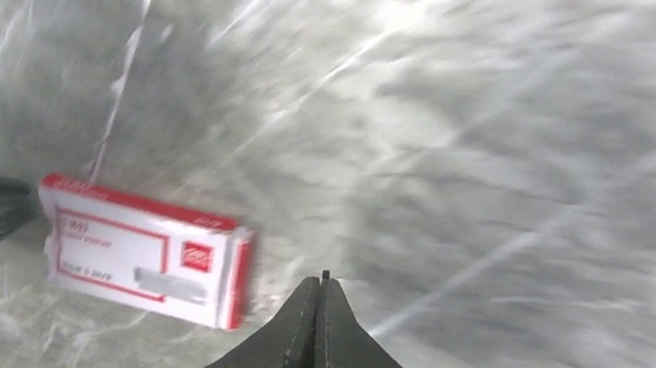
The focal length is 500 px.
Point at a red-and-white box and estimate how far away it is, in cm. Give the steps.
Position in the image: (140, 252)
Edges: (52, 229), (247, 278)
Apparent size = √((247 - 52)² + (278 - 229)²) = 201 px
True size ≈ 7.0 cm
Depth = focal length × true size / apparent size = 500 × 7.0 / 201 = 17.4 cm
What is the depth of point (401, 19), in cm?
13.7
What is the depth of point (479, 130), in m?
0.145
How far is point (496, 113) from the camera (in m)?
0.143
